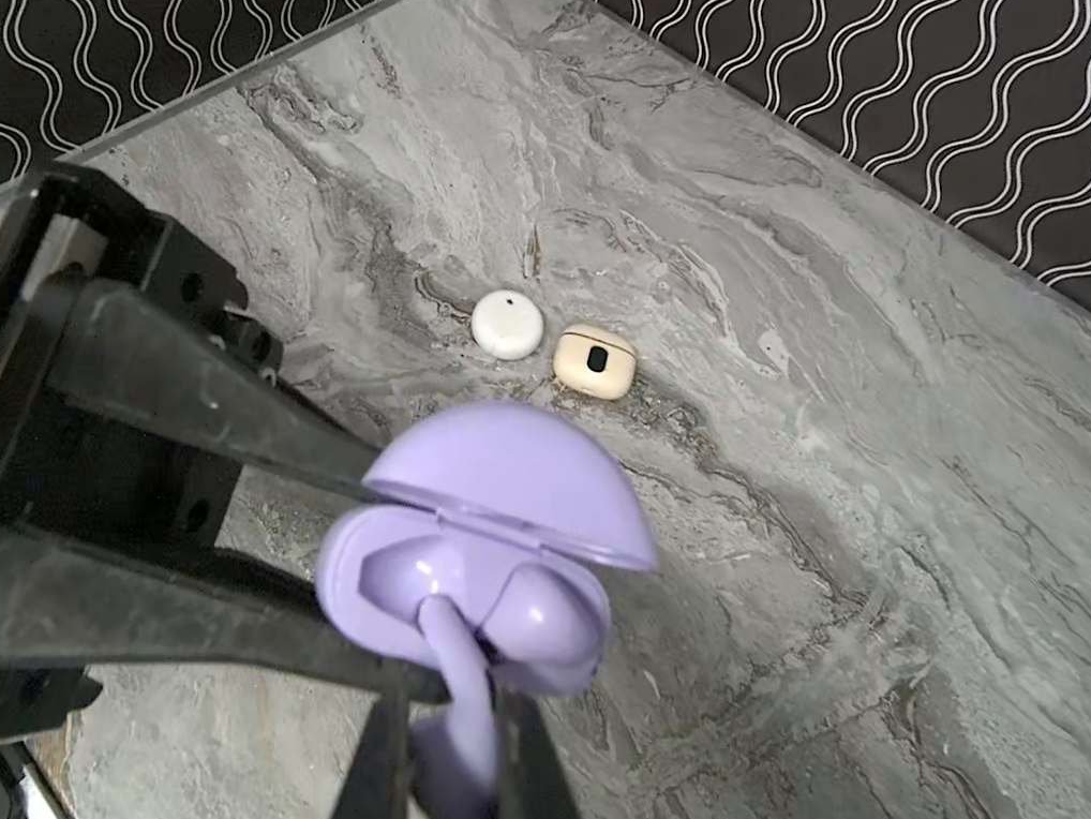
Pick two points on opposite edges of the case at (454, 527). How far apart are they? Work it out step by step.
Actual size: about 4.5 cm
Edge pixels: (365, 476), (609, 615)
Apparent size = sqrt((609 - 365)^2 + (615 - 476)^2) = 281 px
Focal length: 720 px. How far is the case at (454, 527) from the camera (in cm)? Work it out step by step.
Distance from the camera = focal length * actual size / apparent size = 720 * 4.5 / 281 = 11.5 cm
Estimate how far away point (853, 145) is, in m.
0.675
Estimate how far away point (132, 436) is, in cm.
14.4
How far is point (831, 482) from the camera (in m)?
0.468
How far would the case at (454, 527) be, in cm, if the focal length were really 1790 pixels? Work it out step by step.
Distance from the camera = focal length * actual size / apparent size = 1790 * 4.5 / 281 = 28.7 cm
